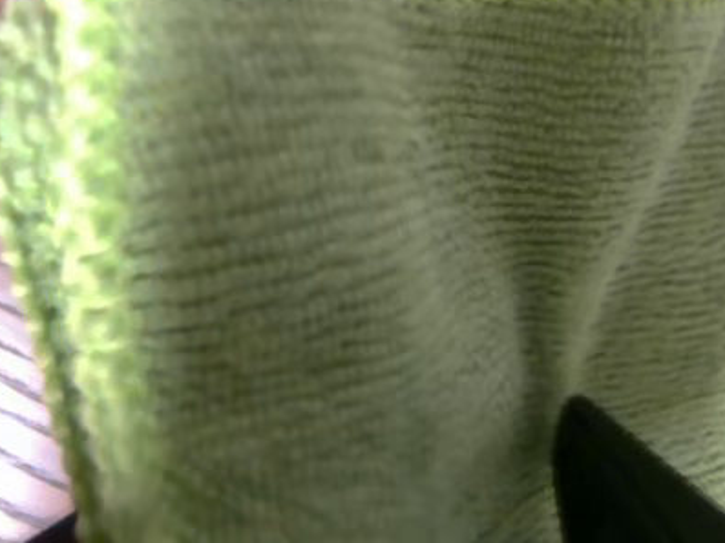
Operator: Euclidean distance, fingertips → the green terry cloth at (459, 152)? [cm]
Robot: 4.6 centimeters
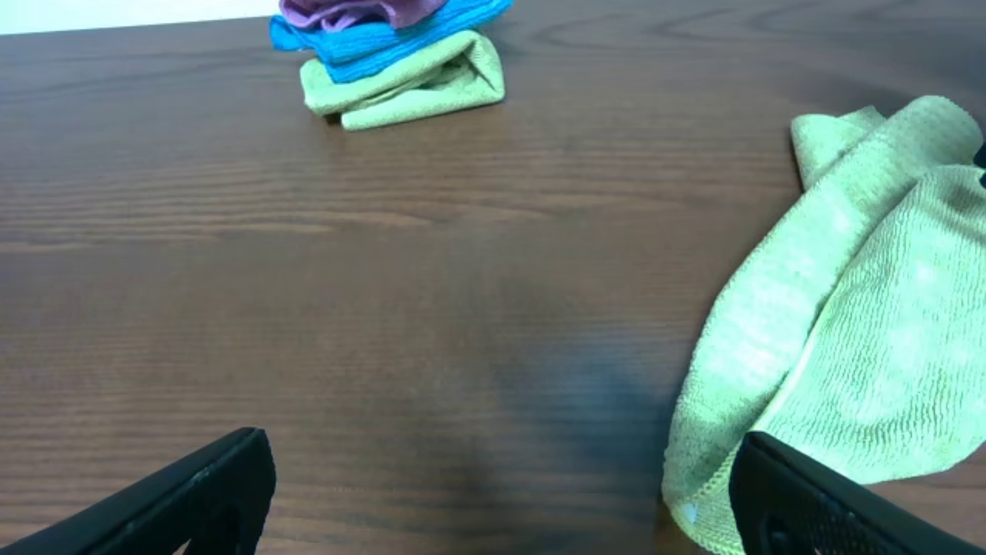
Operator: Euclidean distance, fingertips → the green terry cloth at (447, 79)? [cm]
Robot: 35.4 centimeters
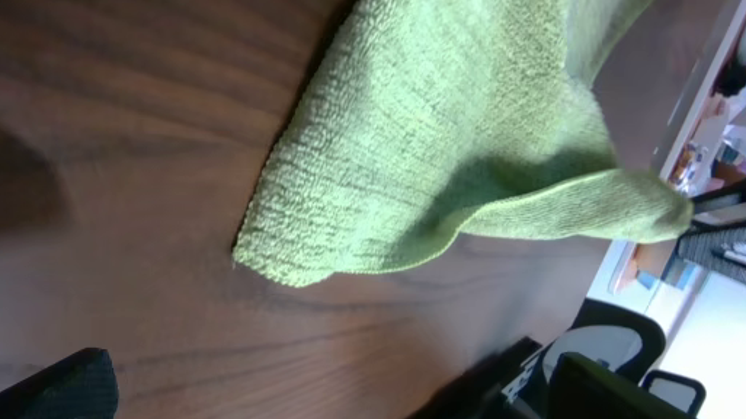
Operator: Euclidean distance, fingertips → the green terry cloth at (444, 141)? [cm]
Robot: 15.5 centimeters
